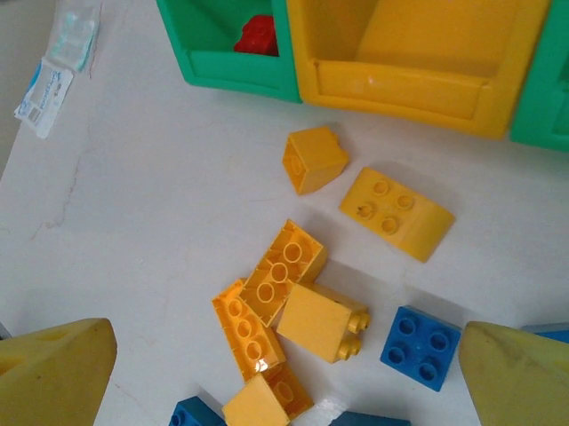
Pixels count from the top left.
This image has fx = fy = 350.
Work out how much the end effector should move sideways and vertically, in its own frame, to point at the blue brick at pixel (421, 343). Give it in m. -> right 0.069 m, down 0.067 m
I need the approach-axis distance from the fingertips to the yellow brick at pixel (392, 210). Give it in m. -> 0.109 m
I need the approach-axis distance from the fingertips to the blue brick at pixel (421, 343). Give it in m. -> 0.060 m
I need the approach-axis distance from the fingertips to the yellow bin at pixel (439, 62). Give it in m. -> 0.165 m
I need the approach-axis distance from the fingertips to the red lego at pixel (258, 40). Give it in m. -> 0.234 m
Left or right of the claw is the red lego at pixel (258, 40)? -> left
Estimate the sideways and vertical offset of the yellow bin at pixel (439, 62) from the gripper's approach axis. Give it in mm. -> right 94 mm, up 59 mm
